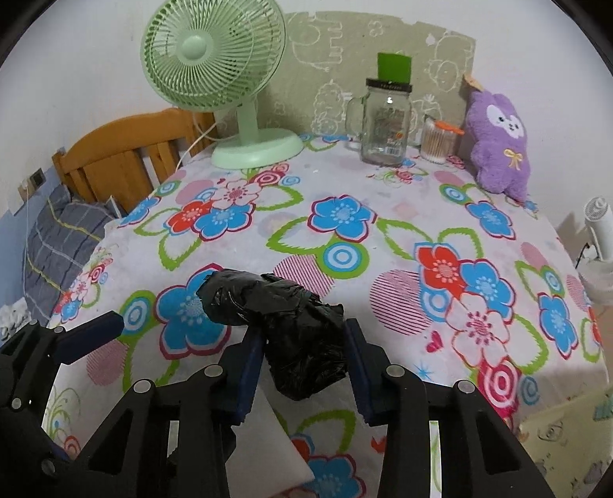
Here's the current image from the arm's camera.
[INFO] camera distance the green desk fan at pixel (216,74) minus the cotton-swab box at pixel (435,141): -5.0 in
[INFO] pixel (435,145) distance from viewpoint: 14.4 in
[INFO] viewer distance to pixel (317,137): 18.3 in
